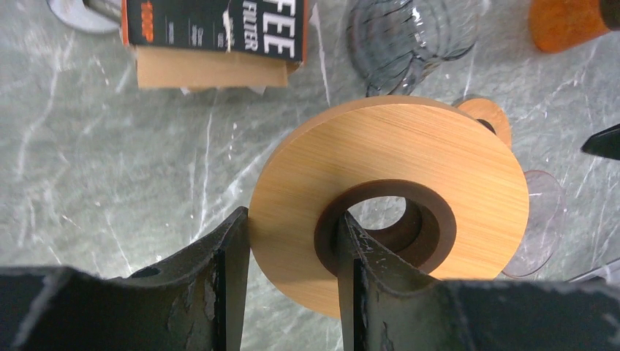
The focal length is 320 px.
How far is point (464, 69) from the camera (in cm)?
39.0
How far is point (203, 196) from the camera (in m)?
0.302
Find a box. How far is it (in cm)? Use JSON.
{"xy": [210, 43], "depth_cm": 23.3}
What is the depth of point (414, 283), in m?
0.067
